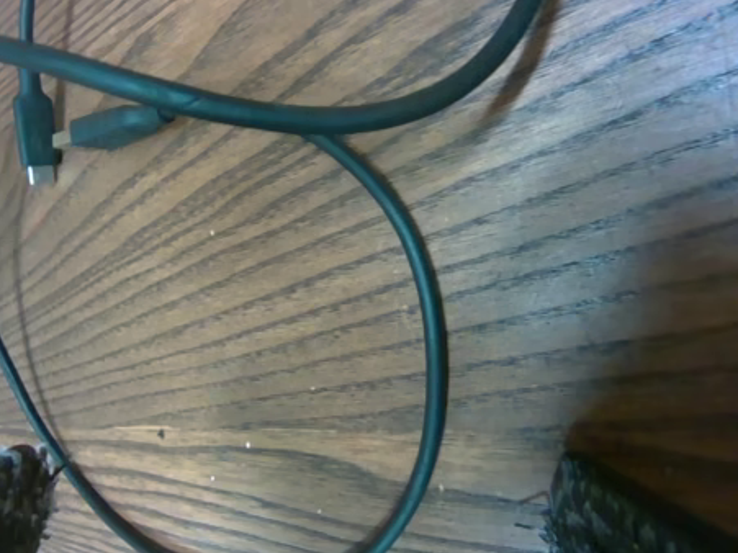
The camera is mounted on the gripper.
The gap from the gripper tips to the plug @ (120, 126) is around 4.4 in.
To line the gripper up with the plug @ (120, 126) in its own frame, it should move 2.1 in to the left and 1.9 in up.
